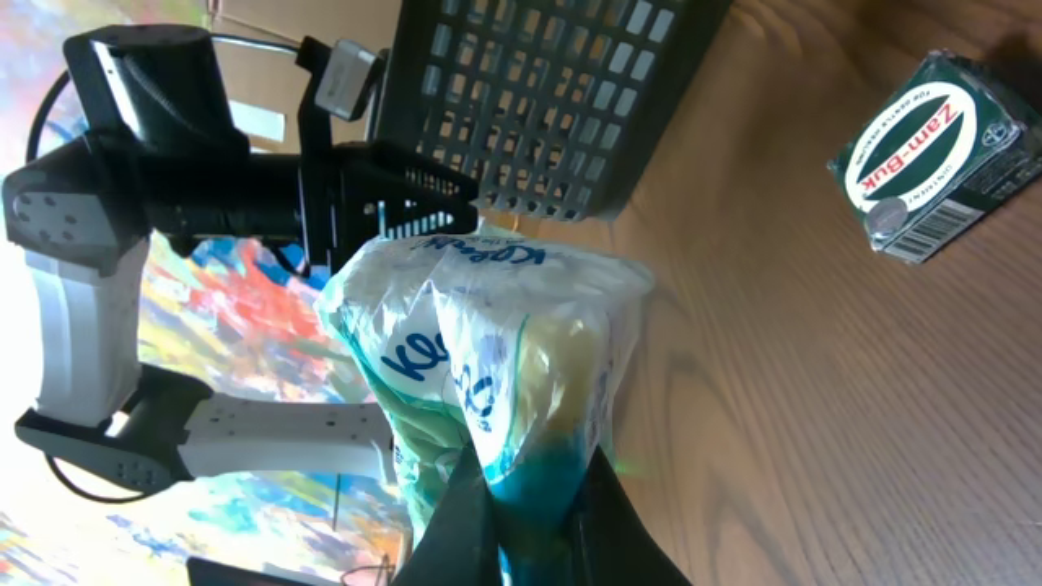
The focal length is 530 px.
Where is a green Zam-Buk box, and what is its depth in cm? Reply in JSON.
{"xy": [941, 155], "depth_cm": 19.8}
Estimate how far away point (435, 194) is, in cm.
30.6
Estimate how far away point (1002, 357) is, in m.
0.182
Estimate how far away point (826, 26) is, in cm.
32.4
